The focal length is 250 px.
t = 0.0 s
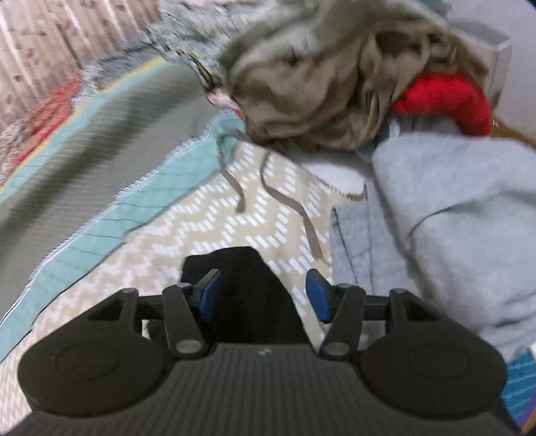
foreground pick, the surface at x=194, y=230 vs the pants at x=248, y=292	The pants at x=248, y=292.
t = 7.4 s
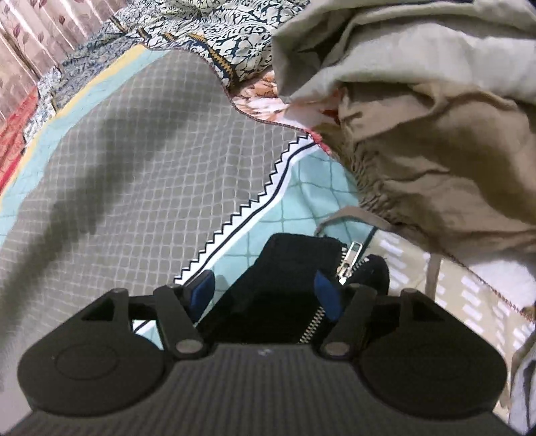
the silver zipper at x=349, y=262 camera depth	0.153 metres.
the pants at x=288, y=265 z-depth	0.167 metres.
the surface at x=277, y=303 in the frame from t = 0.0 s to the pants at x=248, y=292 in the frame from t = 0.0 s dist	0.024 metres.
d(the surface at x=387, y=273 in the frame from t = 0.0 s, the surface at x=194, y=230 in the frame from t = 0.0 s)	0.196 metres.
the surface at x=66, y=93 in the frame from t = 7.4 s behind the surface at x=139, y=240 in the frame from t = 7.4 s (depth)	0.093 metres.
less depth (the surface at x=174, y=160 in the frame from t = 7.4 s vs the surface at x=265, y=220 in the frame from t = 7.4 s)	The surface at x=265, y=220 in the frame from t = 7.4 s.
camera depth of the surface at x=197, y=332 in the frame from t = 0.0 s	0.062 metres.
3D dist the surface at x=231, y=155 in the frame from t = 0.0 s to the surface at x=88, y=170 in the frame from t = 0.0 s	0.321 metres.
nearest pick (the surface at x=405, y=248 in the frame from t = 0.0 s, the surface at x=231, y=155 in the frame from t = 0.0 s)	The surface at x=405, y=248 in the frame from t = 0.0 s.
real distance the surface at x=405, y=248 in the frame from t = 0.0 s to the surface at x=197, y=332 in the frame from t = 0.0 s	0.158 metres.
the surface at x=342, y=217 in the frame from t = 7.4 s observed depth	0.167 metres.
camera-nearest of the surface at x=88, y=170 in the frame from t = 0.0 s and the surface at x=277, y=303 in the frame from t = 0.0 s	The surface at x=277, y=303 in the frame from t = 0.0 s.
